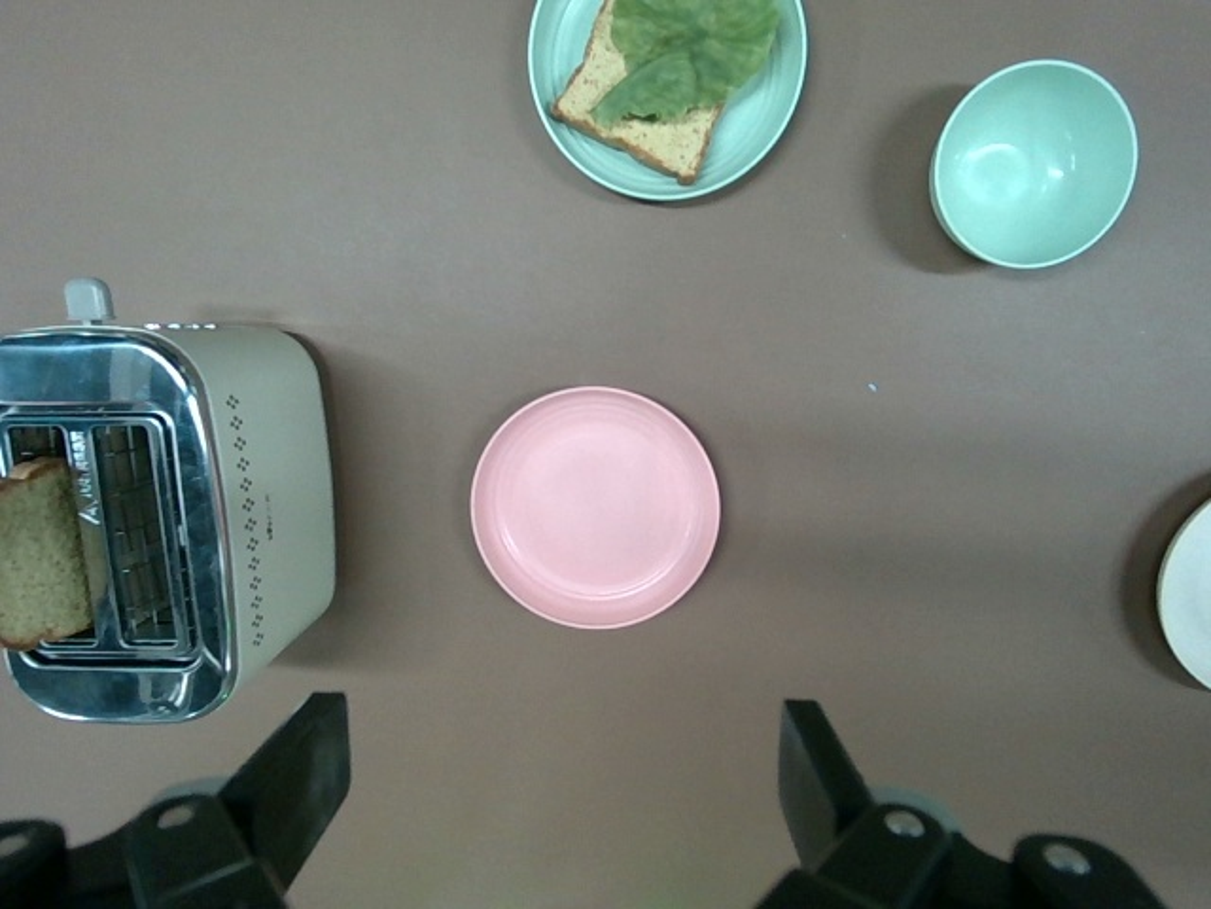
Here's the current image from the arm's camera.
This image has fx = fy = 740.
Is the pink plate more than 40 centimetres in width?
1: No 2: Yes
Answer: 1: No
